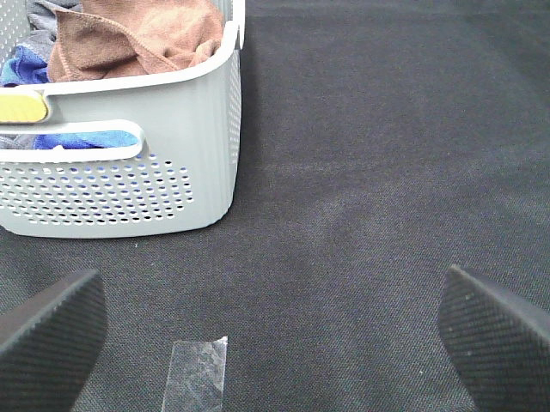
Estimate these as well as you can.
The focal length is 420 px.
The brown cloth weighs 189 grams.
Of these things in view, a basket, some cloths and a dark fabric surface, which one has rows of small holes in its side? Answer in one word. Basket
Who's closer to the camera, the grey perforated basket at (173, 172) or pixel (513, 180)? The grey perforated basket at (173, 172).
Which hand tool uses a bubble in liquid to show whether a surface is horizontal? A spirit level
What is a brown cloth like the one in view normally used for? Wiping or drying things
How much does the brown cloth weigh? 189 grams
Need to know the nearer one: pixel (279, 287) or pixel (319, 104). Pixel (279, 287).
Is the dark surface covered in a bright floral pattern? No, the dark surface is plain.
